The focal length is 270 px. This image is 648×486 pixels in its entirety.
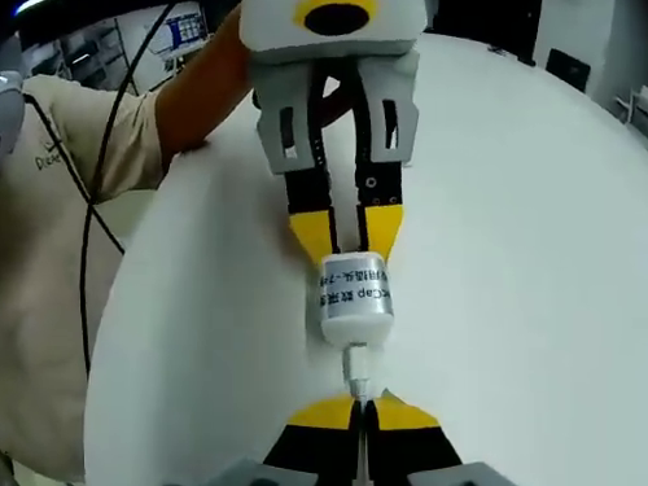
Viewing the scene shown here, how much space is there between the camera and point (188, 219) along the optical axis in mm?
232

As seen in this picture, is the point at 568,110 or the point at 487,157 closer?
the point at 487,157

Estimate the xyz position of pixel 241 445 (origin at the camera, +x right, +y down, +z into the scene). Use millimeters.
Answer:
(-48, 105, 112)

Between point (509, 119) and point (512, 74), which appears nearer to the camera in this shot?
point (509, 119)

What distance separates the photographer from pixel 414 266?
17.3 centimetres

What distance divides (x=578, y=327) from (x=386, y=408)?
0.158m

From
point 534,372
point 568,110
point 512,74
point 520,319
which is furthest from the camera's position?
point 512,74

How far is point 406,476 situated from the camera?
4.7 centimetres

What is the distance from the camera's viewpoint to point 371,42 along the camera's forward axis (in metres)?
0.096

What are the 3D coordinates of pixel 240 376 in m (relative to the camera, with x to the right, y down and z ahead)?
(-0.050, 0.074, 0.139)

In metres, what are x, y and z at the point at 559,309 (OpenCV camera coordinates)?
(0.162, 0.044, 0.135)

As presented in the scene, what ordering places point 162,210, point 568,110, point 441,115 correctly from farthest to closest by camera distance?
point 568,110
point 441,115
point 162,210

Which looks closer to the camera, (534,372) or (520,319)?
(534,372)

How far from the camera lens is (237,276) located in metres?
0.184

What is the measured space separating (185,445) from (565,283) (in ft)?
0.924

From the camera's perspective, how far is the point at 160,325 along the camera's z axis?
0.164 metres

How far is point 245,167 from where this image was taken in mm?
274

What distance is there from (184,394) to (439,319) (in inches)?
6.39

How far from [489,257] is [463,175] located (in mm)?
99

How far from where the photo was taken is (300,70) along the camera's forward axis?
0.385ft

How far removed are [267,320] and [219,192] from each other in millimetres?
149

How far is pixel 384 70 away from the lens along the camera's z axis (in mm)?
114

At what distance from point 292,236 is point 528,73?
1041 mm
